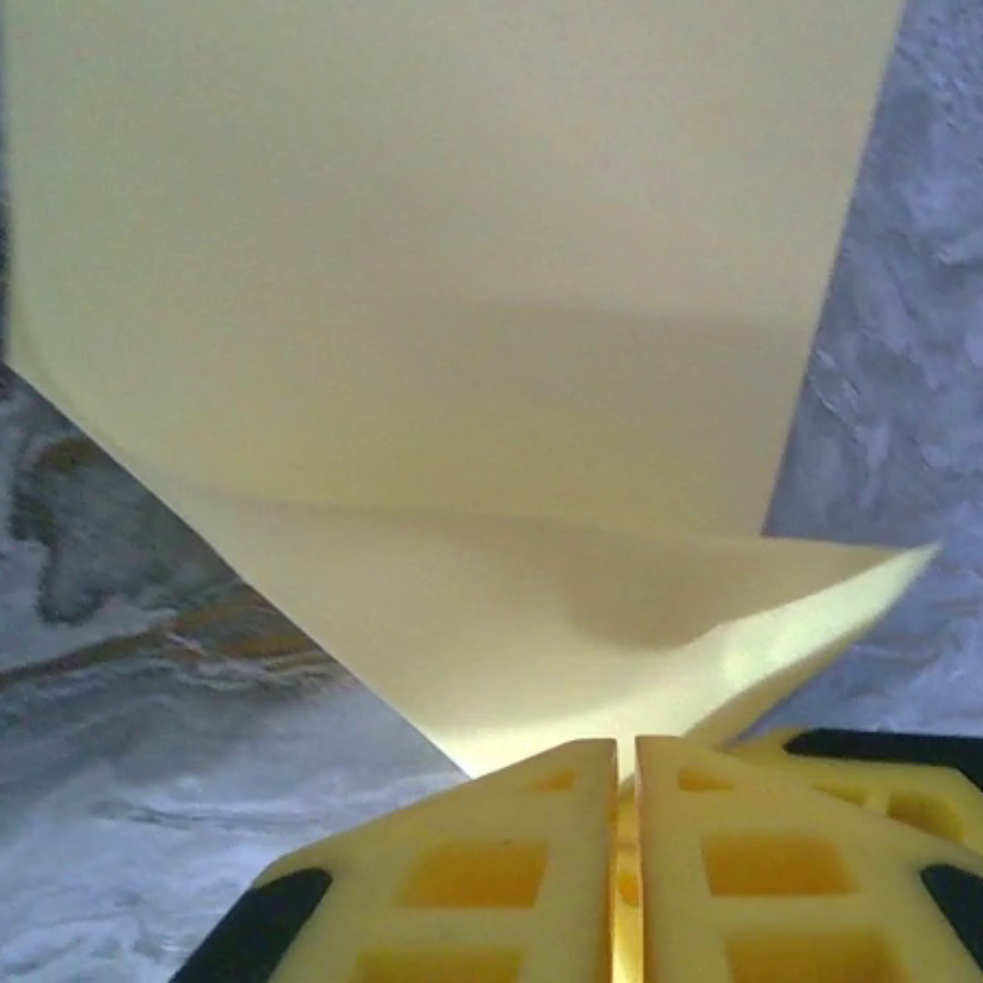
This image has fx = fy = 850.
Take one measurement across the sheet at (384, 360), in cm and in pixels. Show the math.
Physical size ~ 9.9 cm
Edge pixels: (7, 360), (806, 360)
Size in the image = 806 - 7 = 799 px
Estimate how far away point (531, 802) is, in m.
0.074
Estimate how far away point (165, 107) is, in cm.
7.2
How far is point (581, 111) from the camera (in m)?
0.095
